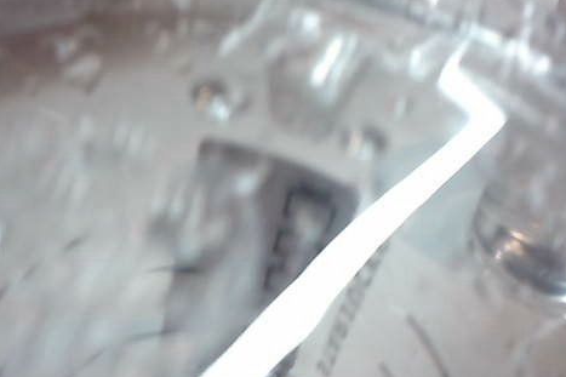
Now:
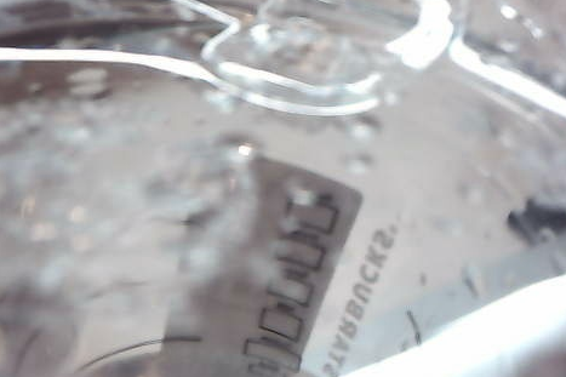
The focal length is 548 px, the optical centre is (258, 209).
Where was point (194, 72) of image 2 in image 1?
out of view
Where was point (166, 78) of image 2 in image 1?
out of view
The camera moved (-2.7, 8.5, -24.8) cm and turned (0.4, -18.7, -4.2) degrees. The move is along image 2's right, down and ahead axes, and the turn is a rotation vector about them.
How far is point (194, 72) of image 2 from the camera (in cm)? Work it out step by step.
Same point in image 1: out of view, so can't triangulate
Estimated depth ~ 34.7 cm
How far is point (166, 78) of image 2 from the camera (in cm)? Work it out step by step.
Same point in image 1: out of view, so can't triangulate
Estimated depth ~ 33.5 cm
